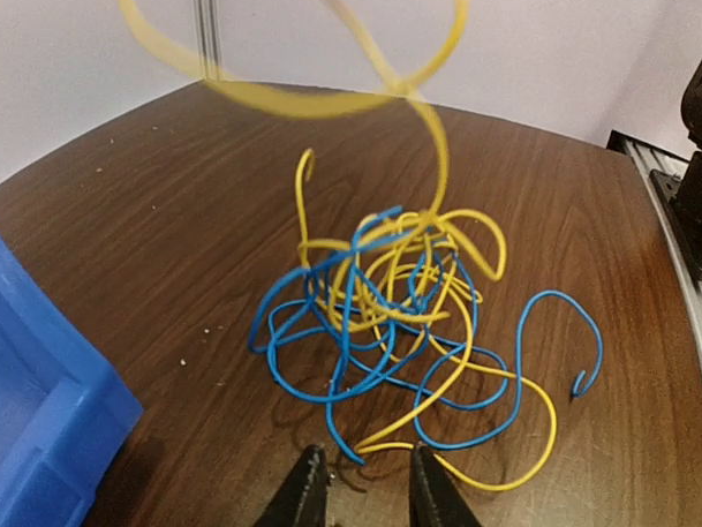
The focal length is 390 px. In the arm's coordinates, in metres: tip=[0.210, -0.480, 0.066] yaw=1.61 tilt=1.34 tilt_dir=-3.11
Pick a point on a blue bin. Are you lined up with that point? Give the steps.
Blue bin: at (62, 412)
Spot straight below the gripper: (364, 513)
Error right in the image ≈ -0.096 m
Error up in the image ≈ 0.001 m
Image right, in the arm's axes = (cos(yaw), sin(yaw)) = (cos(1.61), sin(1.61)) = (-0.039, 0.999)
Image up, in the arm's axes = (-sin(yaw), cos(yaw)) = (-0.999, -0.039)
Move = error right · image right + error up · image up = -0.096 · (-0.039, 0.999) + 0.001 · (-0.999, -0.039) = (0.003, -0.096) m
New position = tip + move = (0.210, -0.480) + (0.003, -0.096) = (0.213, -0.576) m
Length of the move = √(0.003² + (-0.096)²) = 0.096 m
Lined up (within 0.02 m)? 0.096 ≥ 0.02, so no
